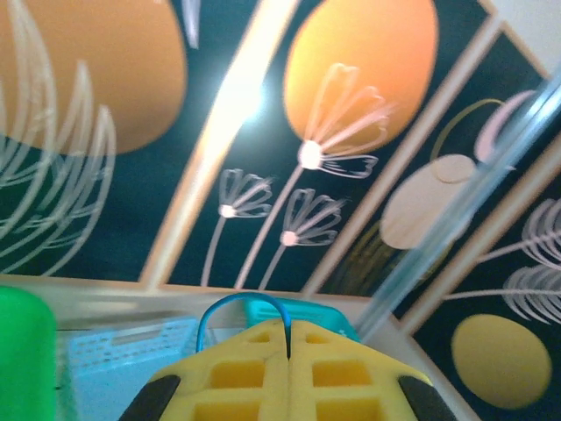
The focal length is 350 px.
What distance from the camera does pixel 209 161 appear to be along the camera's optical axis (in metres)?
0.49

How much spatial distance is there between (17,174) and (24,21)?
6.53 inches

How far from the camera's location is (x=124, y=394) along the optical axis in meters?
0.51

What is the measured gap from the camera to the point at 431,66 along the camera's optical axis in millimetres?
550

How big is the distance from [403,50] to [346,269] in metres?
0.47

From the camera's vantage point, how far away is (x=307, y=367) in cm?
6.8

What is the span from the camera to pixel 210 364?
0.07 m

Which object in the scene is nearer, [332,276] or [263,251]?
[263,251]

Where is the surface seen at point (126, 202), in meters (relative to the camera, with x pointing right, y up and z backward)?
(-0.208, 0.014, -0.473)

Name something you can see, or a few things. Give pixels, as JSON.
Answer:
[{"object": "blue wire", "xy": [244, 296]}]

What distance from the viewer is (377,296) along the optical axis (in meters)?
0.91

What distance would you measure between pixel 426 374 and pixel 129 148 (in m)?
0.80

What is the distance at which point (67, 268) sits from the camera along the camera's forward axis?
49.4 cm

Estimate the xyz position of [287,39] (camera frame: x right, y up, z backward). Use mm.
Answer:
(10, 217, -434)

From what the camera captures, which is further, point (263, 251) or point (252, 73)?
point (263, 251)

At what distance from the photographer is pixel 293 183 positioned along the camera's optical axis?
576 mm

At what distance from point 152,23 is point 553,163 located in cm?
75.4

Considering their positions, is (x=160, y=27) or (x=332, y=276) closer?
(x=160, y=27)
